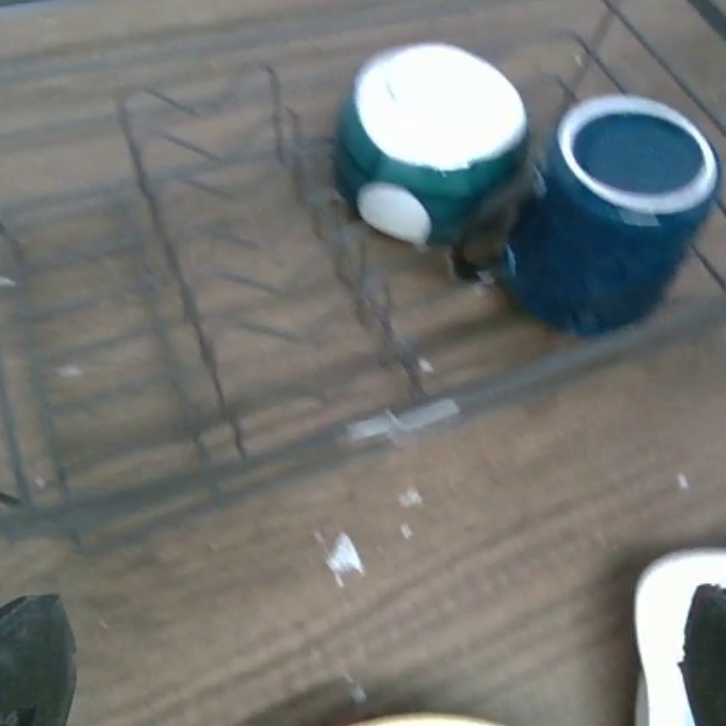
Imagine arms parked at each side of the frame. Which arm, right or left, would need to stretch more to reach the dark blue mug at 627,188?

left

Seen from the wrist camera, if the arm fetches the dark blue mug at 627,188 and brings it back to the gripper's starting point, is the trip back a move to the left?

yes

